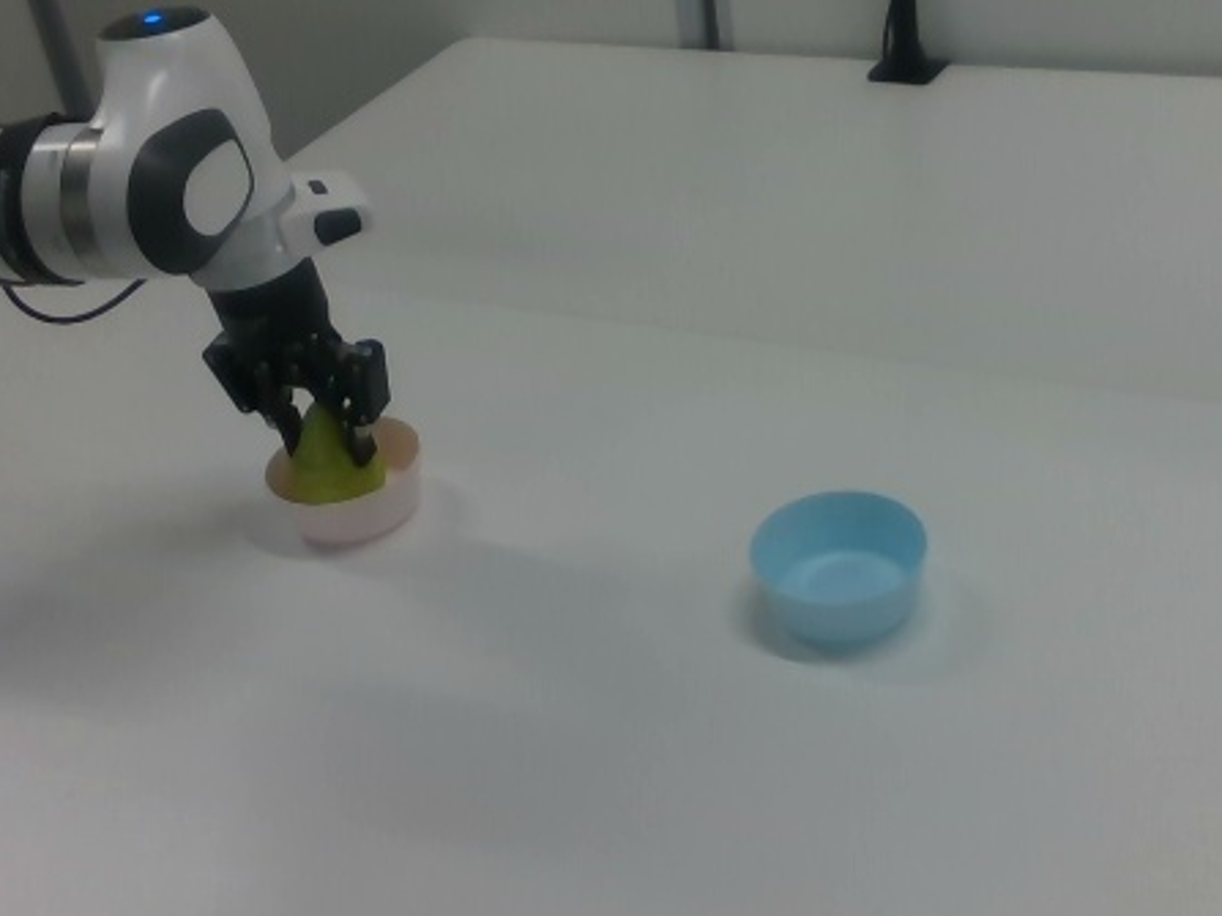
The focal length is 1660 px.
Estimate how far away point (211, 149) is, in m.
1.00
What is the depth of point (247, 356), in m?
1.20
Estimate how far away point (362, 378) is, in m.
1.17
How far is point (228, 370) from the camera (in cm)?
121.5
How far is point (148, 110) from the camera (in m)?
0.99
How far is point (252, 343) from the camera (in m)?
1.15
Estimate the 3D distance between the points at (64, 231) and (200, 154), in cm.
9.2
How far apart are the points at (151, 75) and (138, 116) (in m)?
0.03
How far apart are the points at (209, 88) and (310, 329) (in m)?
0.19
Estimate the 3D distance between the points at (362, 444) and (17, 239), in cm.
30.8
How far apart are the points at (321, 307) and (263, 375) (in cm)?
7.4
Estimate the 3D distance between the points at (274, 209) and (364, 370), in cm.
13.4
